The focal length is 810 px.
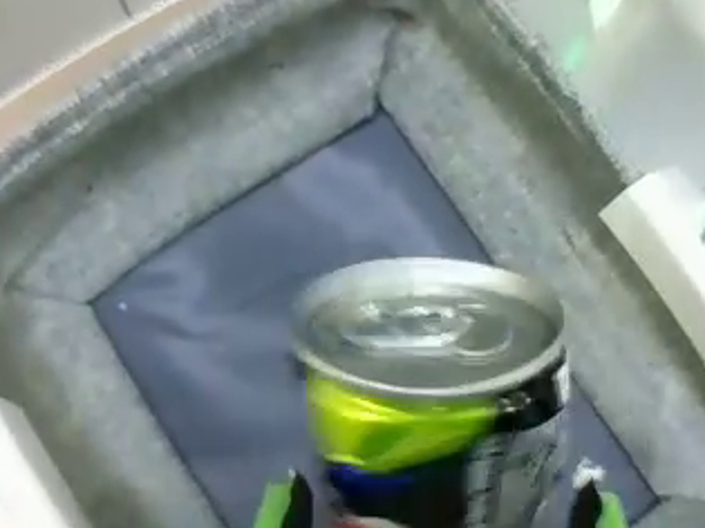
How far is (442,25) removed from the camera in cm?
30.3

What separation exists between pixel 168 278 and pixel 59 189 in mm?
71

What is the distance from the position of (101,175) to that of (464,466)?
22.0 centimetres

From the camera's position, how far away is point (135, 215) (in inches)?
13.19

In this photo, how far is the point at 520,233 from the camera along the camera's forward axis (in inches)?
12.93

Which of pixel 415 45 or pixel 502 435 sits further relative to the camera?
pixel 415 45

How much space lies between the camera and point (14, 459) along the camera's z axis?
241mm

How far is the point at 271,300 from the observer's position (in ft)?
1.132

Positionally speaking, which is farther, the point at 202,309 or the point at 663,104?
the point at 663,104

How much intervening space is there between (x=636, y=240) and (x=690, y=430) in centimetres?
9.6

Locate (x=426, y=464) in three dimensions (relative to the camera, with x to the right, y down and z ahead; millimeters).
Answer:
(13, 34, 134)

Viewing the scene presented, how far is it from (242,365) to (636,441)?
0.554ft

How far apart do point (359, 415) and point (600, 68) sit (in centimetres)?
39.1

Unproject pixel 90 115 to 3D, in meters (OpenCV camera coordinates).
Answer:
(-0.091, -0.053, 0.270)

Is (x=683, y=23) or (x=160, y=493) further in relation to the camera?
(x=683, y=23)

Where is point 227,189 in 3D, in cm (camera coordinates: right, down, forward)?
(-5.4, -3.3, 34.8)

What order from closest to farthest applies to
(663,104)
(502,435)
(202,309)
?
(502,435) → (202,309) → (663,104)

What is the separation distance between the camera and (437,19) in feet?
0.992

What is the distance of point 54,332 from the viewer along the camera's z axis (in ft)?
1.085

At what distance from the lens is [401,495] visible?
136mm

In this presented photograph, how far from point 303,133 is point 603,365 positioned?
6.36 inches

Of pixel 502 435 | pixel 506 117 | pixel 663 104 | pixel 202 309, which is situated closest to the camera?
pixel 502 435

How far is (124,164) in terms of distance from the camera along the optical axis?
1.018 ft
